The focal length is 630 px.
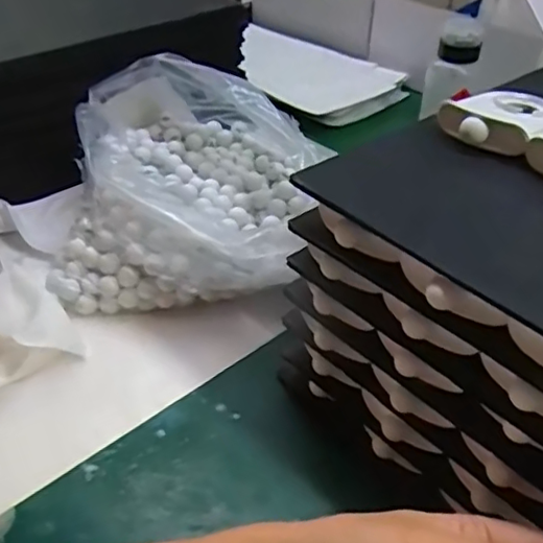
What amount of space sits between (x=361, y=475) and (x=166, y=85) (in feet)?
1.29

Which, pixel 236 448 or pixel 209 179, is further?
pixel 209 179

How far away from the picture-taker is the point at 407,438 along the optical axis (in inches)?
14.20

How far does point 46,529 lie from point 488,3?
0.87 metres

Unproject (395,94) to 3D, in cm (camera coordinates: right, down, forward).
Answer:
(15.6, -22.3, 79.7)

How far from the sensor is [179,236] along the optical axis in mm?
447

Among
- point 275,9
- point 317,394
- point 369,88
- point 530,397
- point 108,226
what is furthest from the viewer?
point 275,9

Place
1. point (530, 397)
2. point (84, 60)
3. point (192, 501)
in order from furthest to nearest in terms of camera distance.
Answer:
point (84, 60) > point (192, 501) > point (530, 397)

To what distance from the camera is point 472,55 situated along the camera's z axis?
71.4 centimetres

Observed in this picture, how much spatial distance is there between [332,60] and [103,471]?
0.61 m

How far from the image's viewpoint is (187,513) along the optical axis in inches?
14.08

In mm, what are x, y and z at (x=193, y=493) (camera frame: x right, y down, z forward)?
(-45, 129, 367)

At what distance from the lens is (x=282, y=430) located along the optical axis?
40.8 centimetres

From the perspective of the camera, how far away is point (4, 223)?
0.54 m

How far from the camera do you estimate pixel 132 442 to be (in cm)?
39.6

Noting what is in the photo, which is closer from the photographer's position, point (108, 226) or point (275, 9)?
point (108, 226)

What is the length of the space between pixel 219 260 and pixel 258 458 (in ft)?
0.48

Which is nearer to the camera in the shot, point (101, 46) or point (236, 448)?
point (236, 448)

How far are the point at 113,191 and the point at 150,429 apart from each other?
183 mm

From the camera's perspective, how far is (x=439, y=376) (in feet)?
1.07

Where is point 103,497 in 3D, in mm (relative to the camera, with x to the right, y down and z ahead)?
(-97, 131, 365)

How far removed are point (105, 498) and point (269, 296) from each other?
19.6cm

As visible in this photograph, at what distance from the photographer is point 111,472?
37.9 cm
